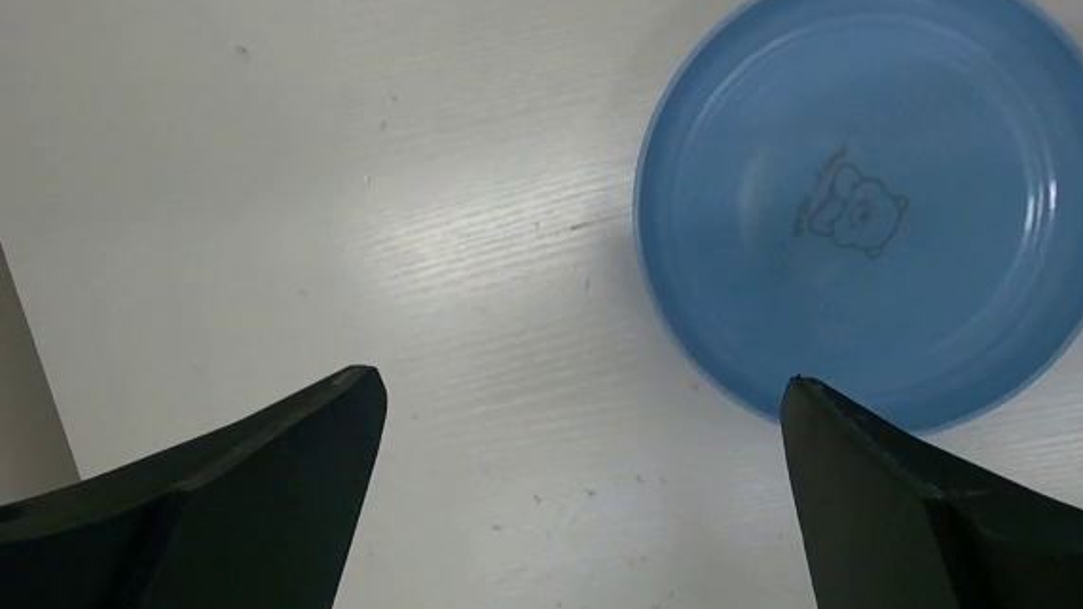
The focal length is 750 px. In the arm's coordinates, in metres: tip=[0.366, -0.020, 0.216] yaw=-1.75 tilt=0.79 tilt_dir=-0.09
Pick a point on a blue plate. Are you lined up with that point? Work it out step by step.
Blue plate: pixel (882, 169)
Going straight down, the gripper lands at: (632, 302)
Gap right in the image ≈ 0.108 m
Gap up in the image ≈ 0.060 m
Image right, in the arm's axes = (cos(yaw), sin(yaw)) = (cos(-1.75), sin(-1.75)) = (-0.178, -0.984)
Image up, in the arm's axes = (-sin(yaw), cos(yaw)) = (0.984, -0.178)
Move = gap right × image right + gap up × image up = 0.108 × (-0.178, -0.984) + 0.060 × (0.984, -0.178) = (0.040, -0.117) m
New position = tip + move = (0.366, -0.020) + (0.040, -0.117) = (0.406, -0.137) m
Distance to move = √(0.040² + (-0.117)²) = 0.124 m
Lined up (within 0.02 m)? 0.124 ≥ 0.02, so no
